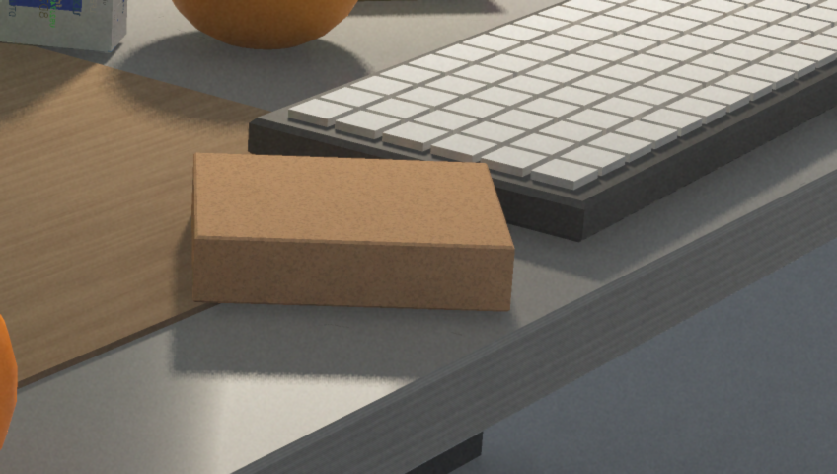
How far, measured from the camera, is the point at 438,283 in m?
0.81

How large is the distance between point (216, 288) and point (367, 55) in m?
0.28

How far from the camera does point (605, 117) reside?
0.95 meters

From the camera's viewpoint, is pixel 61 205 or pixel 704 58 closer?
pixel 61 205

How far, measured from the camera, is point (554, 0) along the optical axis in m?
1.17

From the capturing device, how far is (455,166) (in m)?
0.88

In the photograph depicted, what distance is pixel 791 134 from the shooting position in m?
1.01

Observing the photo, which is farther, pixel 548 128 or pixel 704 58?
pixel 704 58

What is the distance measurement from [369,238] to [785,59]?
0.28 m

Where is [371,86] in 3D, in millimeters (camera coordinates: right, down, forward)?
(-16, -53, 970)

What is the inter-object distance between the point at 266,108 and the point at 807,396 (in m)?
1.59

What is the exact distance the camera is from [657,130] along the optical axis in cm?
94.3

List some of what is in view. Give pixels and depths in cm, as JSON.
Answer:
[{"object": "box", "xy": [348, 233], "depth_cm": 81.4}]

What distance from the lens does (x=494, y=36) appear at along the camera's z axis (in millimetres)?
1046

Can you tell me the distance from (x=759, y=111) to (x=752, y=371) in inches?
63.64

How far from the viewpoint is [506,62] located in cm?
101.0

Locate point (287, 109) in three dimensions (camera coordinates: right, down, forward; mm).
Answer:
(-45, -44, 949)

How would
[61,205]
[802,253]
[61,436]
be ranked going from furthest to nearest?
[802,253]
[61,205]
[61,436]
